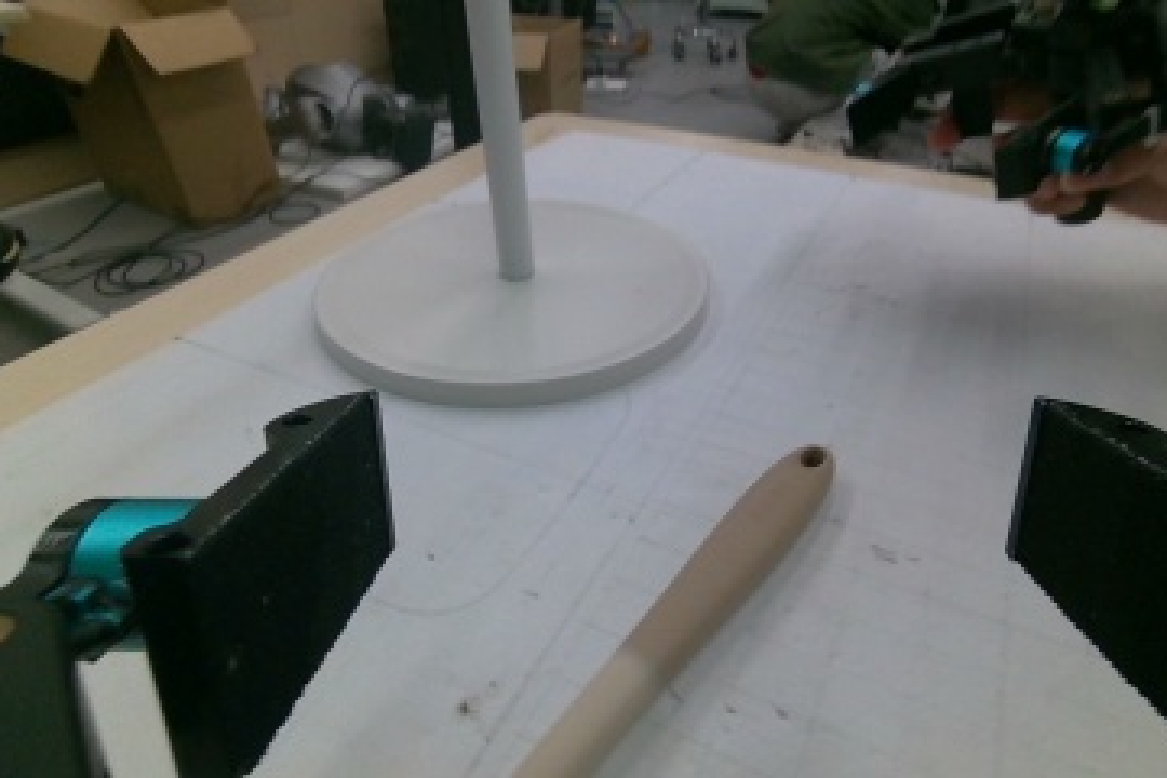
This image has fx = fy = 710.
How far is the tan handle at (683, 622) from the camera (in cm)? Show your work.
Actual span ≈ 1.8 cm
Opposite edges: (657, 601), (704, 640)
Span in the image = √((704 − 657)² + (640 − 601)²) = 61 px
Depth = focal length × actual span ÷ span in the image = 710 × 1.8 ÷ 61 = 21.0 cm
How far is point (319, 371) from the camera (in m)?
0.328
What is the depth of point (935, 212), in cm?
49.8
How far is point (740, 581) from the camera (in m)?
0.221
